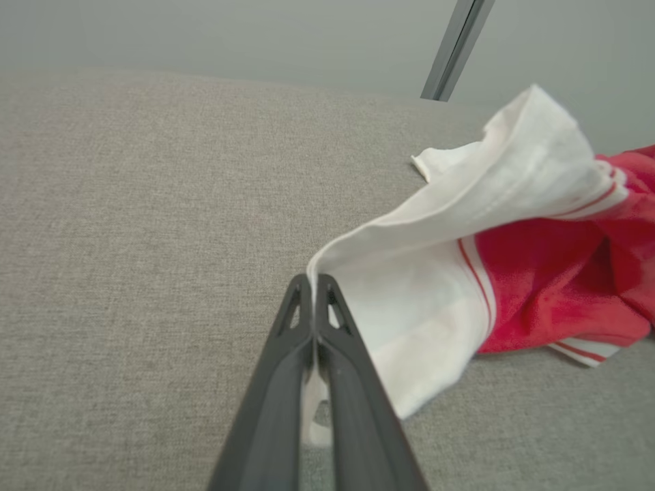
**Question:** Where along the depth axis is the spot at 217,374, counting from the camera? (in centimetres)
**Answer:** The camera is 14.0 centimetres from the spot at 217,374.

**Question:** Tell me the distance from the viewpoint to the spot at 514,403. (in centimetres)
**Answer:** About 15.5 centimetres from the camera.

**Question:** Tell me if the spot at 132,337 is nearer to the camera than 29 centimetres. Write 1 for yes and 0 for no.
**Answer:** 1

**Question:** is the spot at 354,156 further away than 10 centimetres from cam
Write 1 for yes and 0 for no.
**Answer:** 1

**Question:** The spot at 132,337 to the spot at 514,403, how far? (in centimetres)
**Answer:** Around 17.9 centimetres.

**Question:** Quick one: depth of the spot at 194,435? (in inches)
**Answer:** Its depth is about 4.9 inches.

